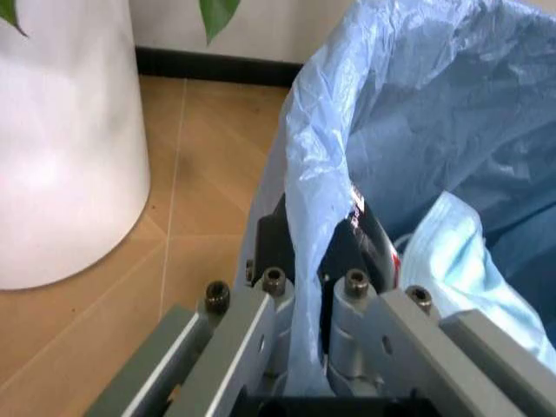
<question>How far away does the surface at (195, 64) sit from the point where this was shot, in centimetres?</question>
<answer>approx. 82.7 centimetres</answer>
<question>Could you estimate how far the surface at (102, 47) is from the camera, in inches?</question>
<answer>approx. 14.2 inches</answer>
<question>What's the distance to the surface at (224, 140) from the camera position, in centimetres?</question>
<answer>approx. 72.5 centimetres</answer>
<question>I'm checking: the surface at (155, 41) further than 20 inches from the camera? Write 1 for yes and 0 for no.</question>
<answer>1</answer>
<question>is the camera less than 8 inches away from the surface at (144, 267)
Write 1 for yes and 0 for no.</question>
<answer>0</answer>
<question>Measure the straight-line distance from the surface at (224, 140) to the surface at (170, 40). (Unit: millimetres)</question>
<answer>approx. 283 millimetres</answer>
